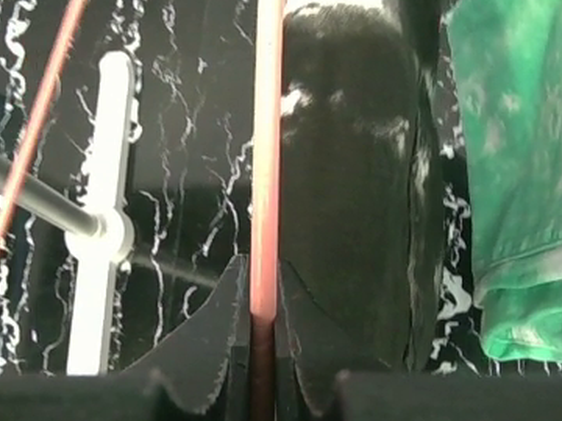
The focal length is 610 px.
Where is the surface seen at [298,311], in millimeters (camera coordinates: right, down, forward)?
(3, 17, 105)

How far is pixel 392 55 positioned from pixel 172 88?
42.8 centimetres

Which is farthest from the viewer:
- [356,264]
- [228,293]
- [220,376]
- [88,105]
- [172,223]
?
[88,105]

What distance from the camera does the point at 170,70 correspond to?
626mm

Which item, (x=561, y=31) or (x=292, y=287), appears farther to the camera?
(x=561, y=31)

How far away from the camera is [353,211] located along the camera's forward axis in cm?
19.8

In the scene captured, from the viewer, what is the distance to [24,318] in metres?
0.58

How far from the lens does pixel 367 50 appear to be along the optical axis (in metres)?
0.22

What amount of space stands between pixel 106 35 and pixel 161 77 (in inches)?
3.37

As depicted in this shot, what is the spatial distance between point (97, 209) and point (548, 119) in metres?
0.40

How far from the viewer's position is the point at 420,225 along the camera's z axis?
0.704ft

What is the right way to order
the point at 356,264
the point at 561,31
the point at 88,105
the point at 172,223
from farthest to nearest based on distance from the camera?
the point at 88,105 > the point at 172,223 > the point at 561,31 > the point at 356,264

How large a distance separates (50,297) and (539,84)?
0.47 m

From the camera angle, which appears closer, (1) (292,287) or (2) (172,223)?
(1) (292,287)

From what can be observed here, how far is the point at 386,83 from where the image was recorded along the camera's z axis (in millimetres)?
220

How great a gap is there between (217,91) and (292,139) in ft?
1.40

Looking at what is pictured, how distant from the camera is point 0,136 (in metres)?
0.64

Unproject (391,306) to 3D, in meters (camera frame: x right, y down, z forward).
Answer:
(0.034, 0.030, 0.194)

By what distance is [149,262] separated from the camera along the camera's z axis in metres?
0.58

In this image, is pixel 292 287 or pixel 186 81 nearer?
pixel 292 287

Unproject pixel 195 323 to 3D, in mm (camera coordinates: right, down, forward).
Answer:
(-14, 18, 98)

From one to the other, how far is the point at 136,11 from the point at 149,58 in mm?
61

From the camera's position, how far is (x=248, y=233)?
1.879 ft
